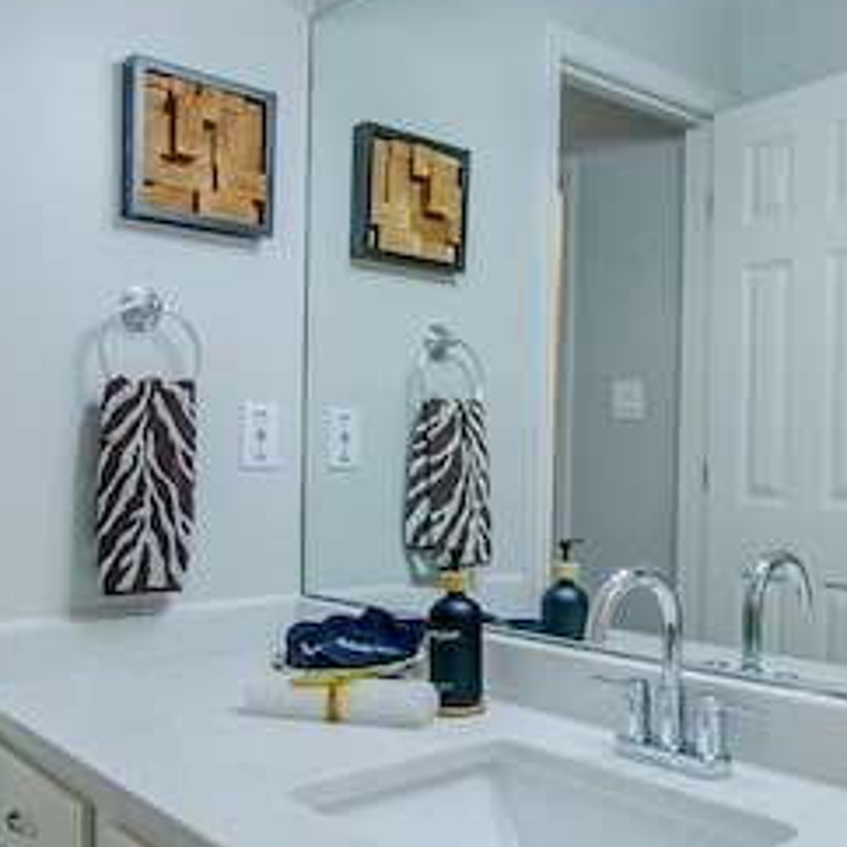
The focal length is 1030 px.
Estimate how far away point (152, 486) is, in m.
1.60
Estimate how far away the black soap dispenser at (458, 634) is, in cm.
143.0
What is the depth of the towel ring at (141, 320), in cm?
164.8
